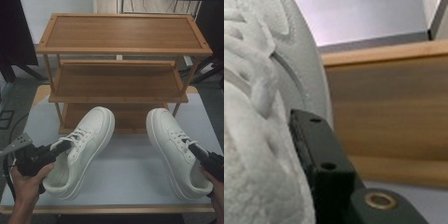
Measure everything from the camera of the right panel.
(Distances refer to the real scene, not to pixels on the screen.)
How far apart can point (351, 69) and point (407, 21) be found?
1.538 metres

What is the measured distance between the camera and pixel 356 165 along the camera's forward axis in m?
0.337

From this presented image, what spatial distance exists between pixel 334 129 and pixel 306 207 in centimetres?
33.0

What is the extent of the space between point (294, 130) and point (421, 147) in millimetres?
253

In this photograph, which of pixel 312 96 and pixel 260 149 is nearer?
pixel 260 149

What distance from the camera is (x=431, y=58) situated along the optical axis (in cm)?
47.5

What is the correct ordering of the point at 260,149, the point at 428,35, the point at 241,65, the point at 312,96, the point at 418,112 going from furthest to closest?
the point at 428,35
the point at 418,112
the point at 312,96
the point at 241,65
the point at 260,149

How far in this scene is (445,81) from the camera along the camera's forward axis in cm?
42.6

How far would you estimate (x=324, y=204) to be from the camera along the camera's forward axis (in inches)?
3.20

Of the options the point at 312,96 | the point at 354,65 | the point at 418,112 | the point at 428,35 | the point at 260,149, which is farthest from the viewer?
the point at 428,35

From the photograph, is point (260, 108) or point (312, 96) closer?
point (260, 108)

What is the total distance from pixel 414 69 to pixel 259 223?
0.421 meters

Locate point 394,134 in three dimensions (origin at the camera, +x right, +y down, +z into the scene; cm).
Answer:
(5.2, 2.1, 37.2)

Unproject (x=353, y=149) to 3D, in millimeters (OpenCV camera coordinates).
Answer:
(14, 36, 368)

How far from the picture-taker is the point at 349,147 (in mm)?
370

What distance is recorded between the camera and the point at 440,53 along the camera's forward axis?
1.553ft

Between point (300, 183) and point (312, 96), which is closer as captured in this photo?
point (300, 183)

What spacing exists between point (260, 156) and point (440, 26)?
219.7 centimetres

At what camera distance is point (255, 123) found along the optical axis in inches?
3.16

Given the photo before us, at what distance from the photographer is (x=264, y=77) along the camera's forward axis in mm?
93

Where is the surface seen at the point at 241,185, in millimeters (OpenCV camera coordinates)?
(-16, 13, 64)

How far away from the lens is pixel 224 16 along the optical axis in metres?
0.132

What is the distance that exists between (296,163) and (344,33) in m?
2.006
